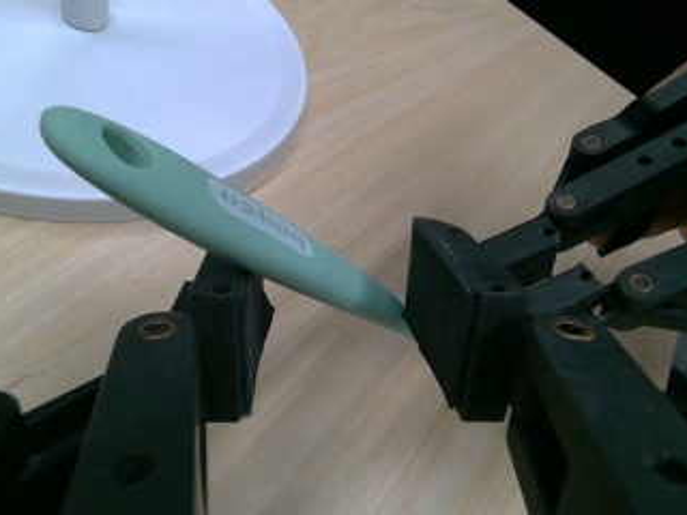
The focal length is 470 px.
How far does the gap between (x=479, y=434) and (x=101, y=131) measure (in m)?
0.160

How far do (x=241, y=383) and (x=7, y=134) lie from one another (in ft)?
0.449

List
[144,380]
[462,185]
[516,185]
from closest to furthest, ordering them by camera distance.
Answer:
[144,380] < [462,185] < [516,185]

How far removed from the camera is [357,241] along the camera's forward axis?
0.667ft

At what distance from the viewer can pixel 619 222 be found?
5.61 inches

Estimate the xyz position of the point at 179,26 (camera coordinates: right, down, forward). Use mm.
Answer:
(-80, -113, 221)

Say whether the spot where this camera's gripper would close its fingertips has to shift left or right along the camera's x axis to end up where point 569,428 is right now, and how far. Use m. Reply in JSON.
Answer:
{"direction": "right", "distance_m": 0.028}

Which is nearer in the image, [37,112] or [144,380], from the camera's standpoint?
[144,380]

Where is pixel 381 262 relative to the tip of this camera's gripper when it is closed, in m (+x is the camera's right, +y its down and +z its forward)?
(0.015, 0.000, 0.089)

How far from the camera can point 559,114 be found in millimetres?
354

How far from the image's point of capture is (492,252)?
13.0 centimetres

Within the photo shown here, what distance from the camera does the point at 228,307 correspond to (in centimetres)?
7.7

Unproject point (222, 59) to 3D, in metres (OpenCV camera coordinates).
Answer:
(-0.059, -0.095, 0.220)

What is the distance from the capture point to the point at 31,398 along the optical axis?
121mm

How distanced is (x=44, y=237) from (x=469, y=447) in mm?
164

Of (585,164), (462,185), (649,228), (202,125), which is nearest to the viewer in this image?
(585,164)

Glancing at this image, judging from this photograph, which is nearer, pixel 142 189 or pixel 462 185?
pixel 142 189

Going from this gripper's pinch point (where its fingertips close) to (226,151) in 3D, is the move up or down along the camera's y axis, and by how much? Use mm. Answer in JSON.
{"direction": "up", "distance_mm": 45}

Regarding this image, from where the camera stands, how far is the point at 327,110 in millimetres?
247

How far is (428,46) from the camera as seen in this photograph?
335mm

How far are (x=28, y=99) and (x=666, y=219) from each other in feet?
0.746

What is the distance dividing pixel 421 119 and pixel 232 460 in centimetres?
21.6

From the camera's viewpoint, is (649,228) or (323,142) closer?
(649,228)

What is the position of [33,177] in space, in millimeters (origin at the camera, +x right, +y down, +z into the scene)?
(-103, -27, 146)

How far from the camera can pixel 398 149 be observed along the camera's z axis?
252mm

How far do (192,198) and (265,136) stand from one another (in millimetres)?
133

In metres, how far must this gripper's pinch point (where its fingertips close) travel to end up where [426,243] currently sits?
0.021
